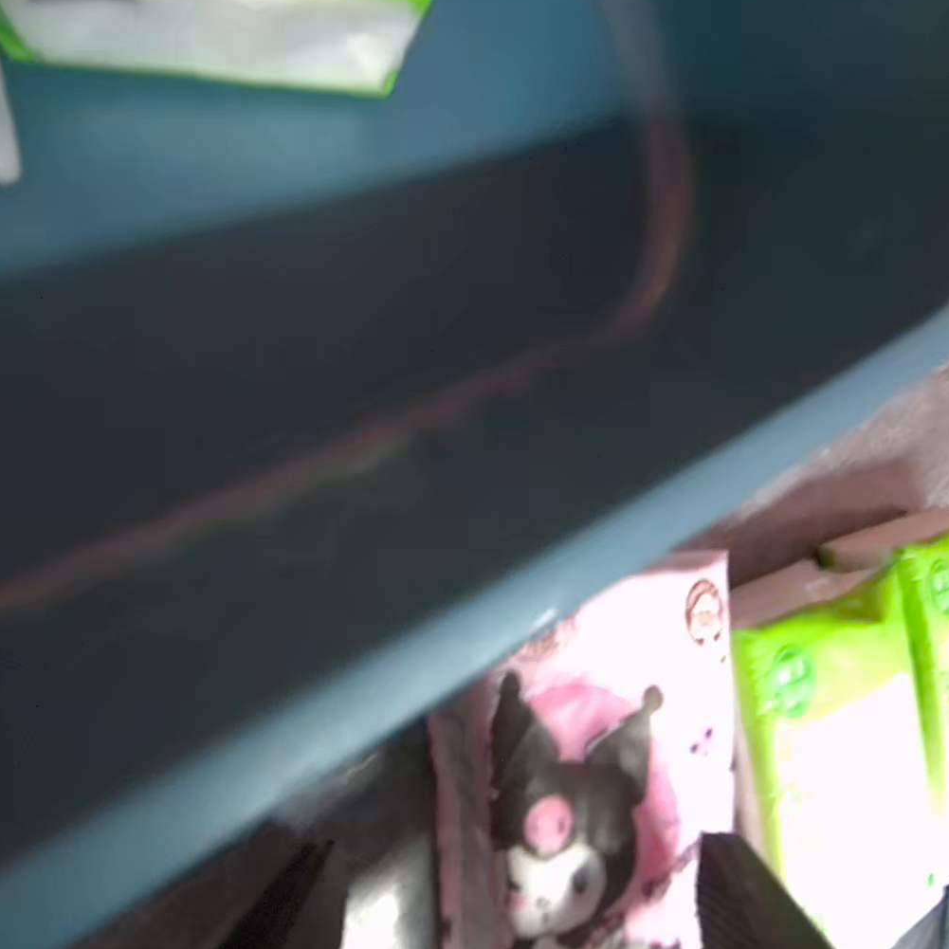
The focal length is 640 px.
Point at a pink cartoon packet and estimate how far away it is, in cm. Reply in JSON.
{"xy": [582, 750], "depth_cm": 9.6}
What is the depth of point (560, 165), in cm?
12.6
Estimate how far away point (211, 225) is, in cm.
9.6
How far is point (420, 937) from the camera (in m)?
0.113
